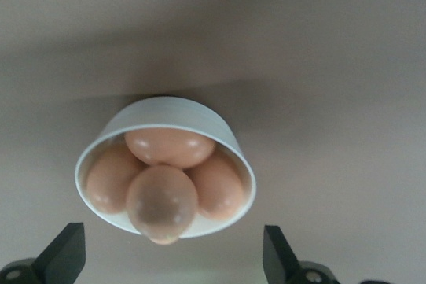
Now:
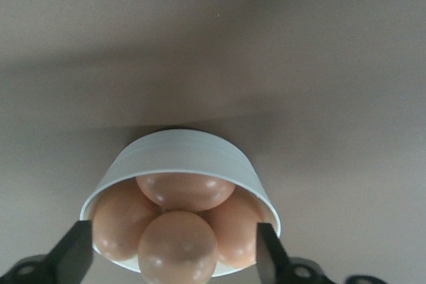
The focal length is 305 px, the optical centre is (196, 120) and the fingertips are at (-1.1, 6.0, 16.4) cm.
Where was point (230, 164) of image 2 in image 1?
[210, 125]
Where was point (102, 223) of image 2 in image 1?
[95, 180]
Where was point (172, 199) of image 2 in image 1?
[157, 156]
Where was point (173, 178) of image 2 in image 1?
[158, 136]
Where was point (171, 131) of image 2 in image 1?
[159, 98]
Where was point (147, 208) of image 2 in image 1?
[134, 165]
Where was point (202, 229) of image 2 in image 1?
[183, 180]
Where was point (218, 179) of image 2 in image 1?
[200, 139]
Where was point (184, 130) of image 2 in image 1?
[171, 97]
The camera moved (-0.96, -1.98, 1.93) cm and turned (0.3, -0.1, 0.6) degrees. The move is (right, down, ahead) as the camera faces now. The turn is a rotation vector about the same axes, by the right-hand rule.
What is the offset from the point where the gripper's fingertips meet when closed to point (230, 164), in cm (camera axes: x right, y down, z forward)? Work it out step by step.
In image 1: (210, 125)
Lens distortion: small
Corrected for the turn = (210, 125) rotated by (-0.3, 0.1, -0.6) degrees = (211, 126)
Shift in y = 126 − 164 = -38 px
Pixels from centre = 126 − 120 = 6 px
Depth = (focal length × move down − pixels from centre × move ahead) / shift = (305 × (-1.98) − 6 × 1.93) / (-38) = (-603.9 − 11.58) / (-38) = -615.48 / (-38) = 16.2 cm
Right of the camera = (x − centre x) × depth / focal length = (230 − 196) × 16.2 / 305 = 1.8 cm
Down from the camera = (y − centre y) × depth / focal length = (164 − 120) × 16.2 / 305 = 2.3 cm
From the fingertips = (right, down, depth) − fingertips = (1.8, 2.3, 16.2) − (-1.1, 6.0, 16.4) = (2.9, -3.7, -0.2) cm
Between the fingers? no
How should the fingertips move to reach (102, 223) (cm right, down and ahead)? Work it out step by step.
In image 1: (95, 180)
Lens distortion: small
Corrected for the turn = (95, 180) rotated by (-0.3, 0.1, -0.6) degrees = (96, 183)
Shift in y = 183 − 223 = -40 px
Pixels from centre = 183 − 120 = 63 px
Depth = (focal length × move down − pixels from centre × move ahead) / shift = (305 × (-1.98) − 63 × 1.93) / (-40) = (-603.9 − 121.59) / (-40) = -725.49 / (-40) = 18.1 cm
Right of the camera = (x − centre x) × depth / focal length = (102 − 196) × 18.1 / 305 = -5.6 cm
Down from the camera = (y − centre y) × depth / focal length = (223 − 120) × 18.1 / 305 = 6.1 cm
From the fingertips = (right, down, depth) − fingertips = (-5.6, 6.1, 18.1) − (-1.1, 6.0, 16.4) = (-4.5, 0.1, 1.7) cm
Between the fingers? no
